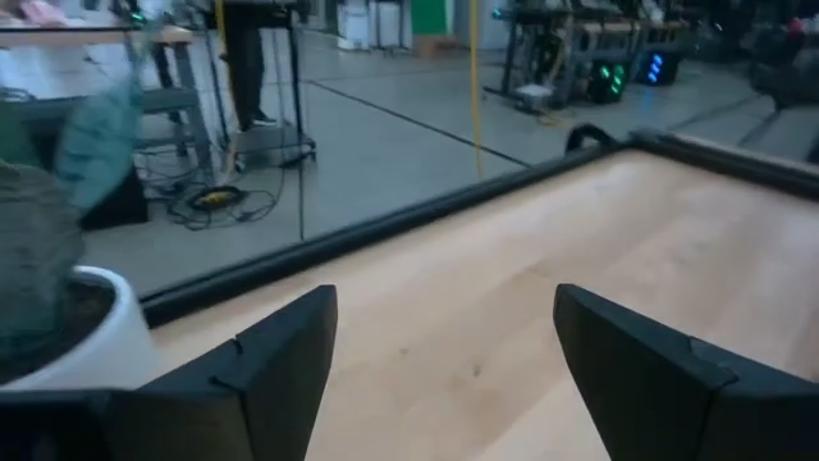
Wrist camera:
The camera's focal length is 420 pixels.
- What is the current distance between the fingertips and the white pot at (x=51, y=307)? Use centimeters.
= 18.2
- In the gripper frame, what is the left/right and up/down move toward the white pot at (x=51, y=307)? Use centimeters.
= left by 16.8; down by 3.6
